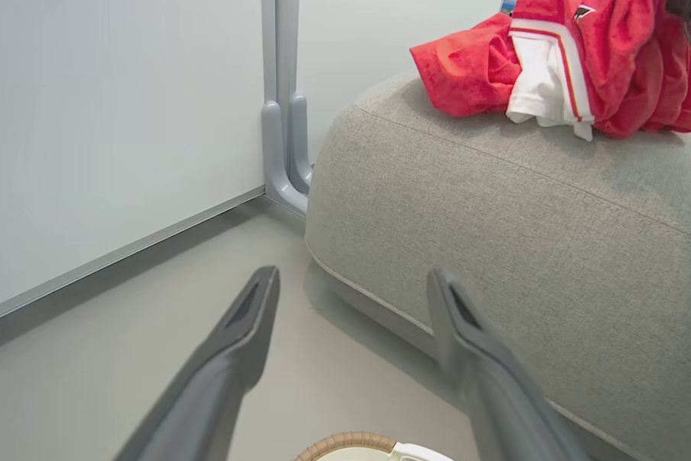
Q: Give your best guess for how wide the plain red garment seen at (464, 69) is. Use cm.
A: 8.6 cm.
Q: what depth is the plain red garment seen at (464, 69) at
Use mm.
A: 330 mm.
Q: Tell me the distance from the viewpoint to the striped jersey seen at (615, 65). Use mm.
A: 285 mm.
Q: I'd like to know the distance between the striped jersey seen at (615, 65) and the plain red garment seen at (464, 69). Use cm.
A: 11.6 cm.
